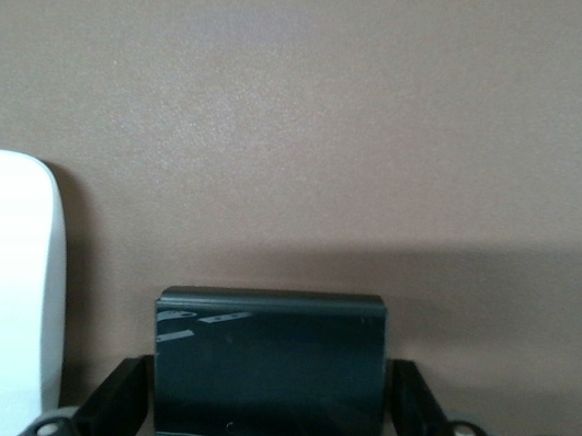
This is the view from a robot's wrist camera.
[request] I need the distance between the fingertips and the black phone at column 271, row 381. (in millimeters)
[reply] 38mm
